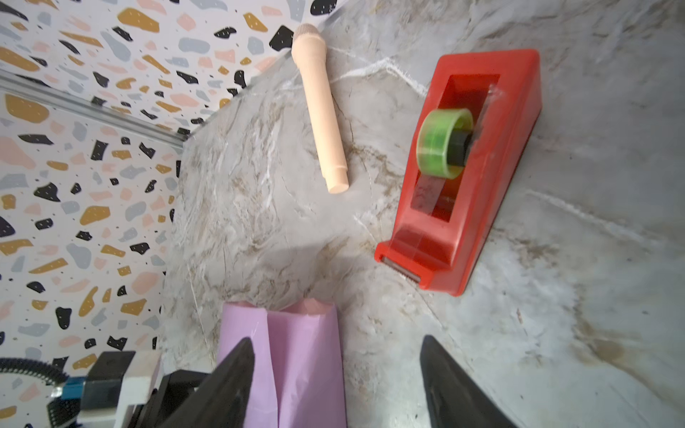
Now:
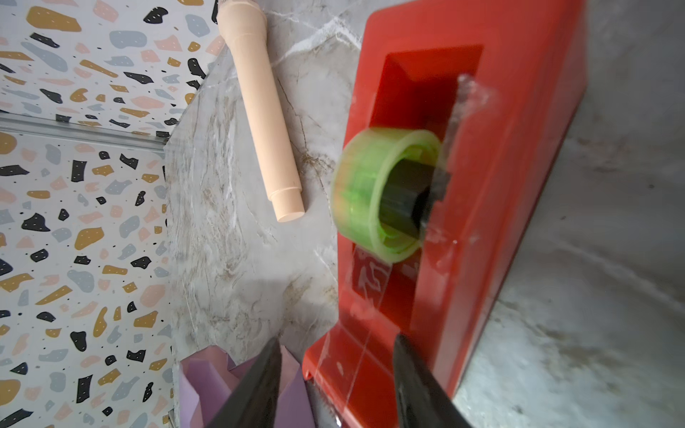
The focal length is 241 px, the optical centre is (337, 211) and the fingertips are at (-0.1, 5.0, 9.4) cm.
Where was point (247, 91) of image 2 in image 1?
[312, 96]
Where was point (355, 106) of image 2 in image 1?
[429, 99]
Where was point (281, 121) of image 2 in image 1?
[335, 120]
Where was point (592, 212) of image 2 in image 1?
[544, 172]
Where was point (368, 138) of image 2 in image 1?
[439, 111]
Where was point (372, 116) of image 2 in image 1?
[440, 103]
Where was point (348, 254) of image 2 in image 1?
[414, 183]
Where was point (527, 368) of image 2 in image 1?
[509, 265]
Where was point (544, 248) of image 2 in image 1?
[519, 194]
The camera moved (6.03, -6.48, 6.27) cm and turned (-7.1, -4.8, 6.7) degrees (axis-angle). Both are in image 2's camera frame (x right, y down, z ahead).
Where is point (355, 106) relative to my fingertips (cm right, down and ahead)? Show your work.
In image 1: (429, 99)
Lens distortion: small
Corrected for the turn = (429, 99) rotated by (7.1, 4.8, -6.7) degrees = (444, 43)
Disparity in x = 444 - 355 = 89 px
Pixels from centre = 444 - 337 = 107 px
Depth = (focal length * move right - pixels from centre * move ahead) / disparity = (241 * 6.03 - 107 * 6.27) / 89 = (1453.23 - 670.89) / 89 = 782.34 / 89 = 8.8 cm
Right of the camera: about 0.6 cm
Down from the camera: about -3.6 cm
Offset = (right, down, depth) - fingertips = (0.6, -3.6, 8.8) - (-0.1, 5.0, 9.4) = (0.7, -8.6, -0.6) cm
Between the fingers? no
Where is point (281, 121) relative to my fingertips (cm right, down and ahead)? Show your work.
In image 1: (335, 120)
Lens distortion: small
Corrected for the turn = (335, 120) rotated by (7.1, 4.8, -6.7) degrees = (343, 84)
Disparity in x = 343 - 281 = 62 px
Pixels from centre = 343 - 337 = 6 px
Depth = (focal length * move right - pixels from centre * move ahead) / disparity = (241 * 6.03 - 6 * 6.27) / 62 = (1453.23 - 37.62) / 62 = 1415.61 / 62 = 22.8 cm
Right of the camera: about -5.3 cm
Down from the camera: about -8.0 cm
Offset = (right, down, depth) - fingertips = (-5.3, -8.0, 22.8) - (-0.1, 5.0, 9.4) = (-5.2, -13.0, 13.4) cm
Between the fingers? no
